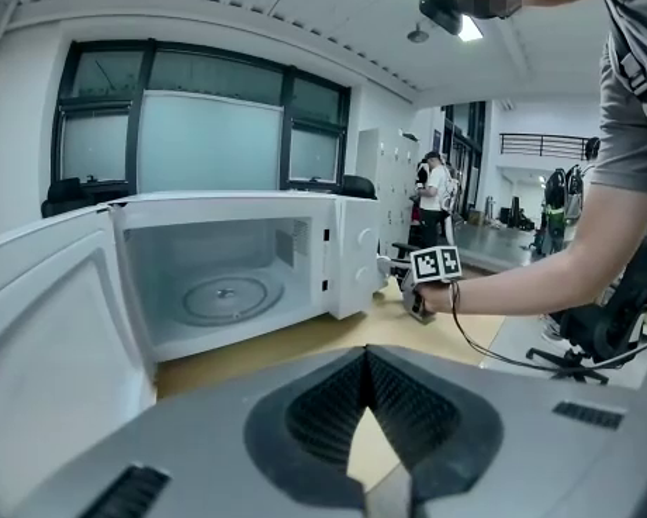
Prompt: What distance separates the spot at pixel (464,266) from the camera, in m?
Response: The spot at pixel (464,266) appears at a camera distance of 2.507 m.

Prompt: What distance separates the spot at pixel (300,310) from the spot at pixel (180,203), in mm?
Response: The distance of the spot at pixel (300,310) from the spot at pixel (180,203) is about 271 mm.

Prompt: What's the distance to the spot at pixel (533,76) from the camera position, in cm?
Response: Relative to the camera, the spot at pixel (533,76) sits at a depth of 128.4 cm.

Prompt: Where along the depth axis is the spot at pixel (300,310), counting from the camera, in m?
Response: The z-distance from the camera to the spot at pixel (300,310) is 0.412 m.

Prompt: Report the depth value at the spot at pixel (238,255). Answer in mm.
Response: The spot at pixel (238,255) lies at roughly 568 mm from the camera.

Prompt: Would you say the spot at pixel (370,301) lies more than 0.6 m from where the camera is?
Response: no

